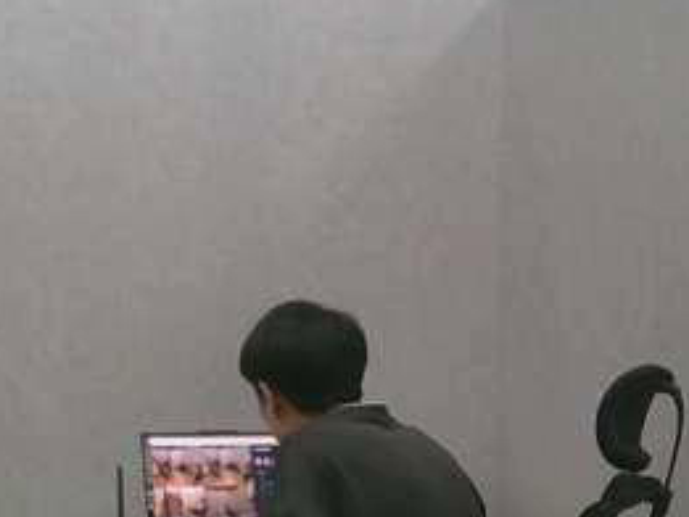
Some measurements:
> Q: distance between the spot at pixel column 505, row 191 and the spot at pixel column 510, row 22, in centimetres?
Estimated: 44.8 cm.
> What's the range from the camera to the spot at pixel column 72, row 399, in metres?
Around 2.445 m.
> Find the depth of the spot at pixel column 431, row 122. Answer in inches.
Roughly 110.0 in from the viewpoint.
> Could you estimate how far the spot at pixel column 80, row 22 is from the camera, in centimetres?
The depth is 255.8 cm.
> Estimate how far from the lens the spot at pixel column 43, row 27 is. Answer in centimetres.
253.2 cm from the camera.
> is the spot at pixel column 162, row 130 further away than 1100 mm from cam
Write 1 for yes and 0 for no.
1
